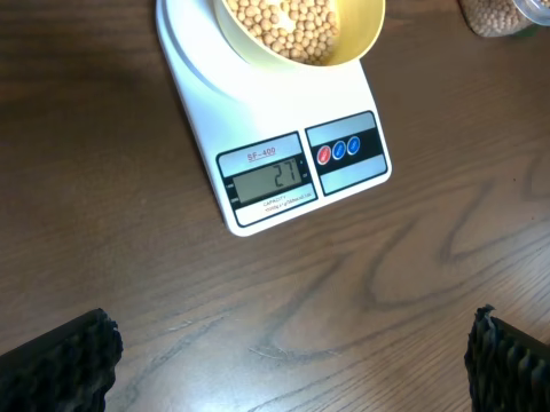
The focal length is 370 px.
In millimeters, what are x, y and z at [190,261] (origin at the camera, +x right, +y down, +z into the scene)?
(-60, 40, 270)

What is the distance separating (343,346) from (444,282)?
4.72 inches

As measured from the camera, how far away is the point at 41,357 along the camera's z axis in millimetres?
73

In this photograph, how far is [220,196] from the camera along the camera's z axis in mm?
263

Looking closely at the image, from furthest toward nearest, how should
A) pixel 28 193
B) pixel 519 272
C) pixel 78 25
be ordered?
pixel 519 272 → pixel 78 25 → pixel 28 193

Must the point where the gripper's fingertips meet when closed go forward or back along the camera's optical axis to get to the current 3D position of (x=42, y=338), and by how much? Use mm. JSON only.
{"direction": "back", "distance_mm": 18}

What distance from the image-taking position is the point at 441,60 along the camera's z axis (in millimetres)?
373

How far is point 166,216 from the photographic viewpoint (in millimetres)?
268

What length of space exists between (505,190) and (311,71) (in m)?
0.281

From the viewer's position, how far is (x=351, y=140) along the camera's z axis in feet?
0.993

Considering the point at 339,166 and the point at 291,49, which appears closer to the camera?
the point at 291,49

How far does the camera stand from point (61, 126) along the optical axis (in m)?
0.253

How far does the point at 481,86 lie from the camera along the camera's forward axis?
1.276ft

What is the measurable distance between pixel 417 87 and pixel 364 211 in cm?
14.1

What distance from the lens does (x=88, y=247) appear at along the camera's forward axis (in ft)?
0.821

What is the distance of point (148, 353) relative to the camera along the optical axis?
255 millimetres

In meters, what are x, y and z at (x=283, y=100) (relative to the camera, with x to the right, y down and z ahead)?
(0.007, -0.080, 0.282)

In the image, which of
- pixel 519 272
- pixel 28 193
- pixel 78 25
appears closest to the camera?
pixel 28 193

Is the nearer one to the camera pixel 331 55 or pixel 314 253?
pixel 331 55

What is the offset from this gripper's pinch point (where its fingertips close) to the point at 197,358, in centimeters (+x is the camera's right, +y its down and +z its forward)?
(-5.9, 7.4, 16.9)

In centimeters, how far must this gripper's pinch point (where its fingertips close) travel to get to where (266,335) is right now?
19.8

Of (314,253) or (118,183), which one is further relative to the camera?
(314,253)

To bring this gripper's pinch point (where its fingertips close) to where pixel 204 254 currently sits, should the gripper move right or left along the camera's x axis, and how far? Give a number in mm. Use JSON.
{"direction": "left", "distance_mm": 55}

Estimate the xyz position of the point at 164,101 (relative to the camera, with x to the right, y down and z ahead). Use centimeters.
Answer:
(-8.0, -7.7, 27.6)

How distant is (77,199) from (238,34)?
149 millimetres

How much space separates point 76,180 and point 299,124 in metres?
0.160

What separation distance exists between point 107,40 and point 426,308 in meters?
0.339
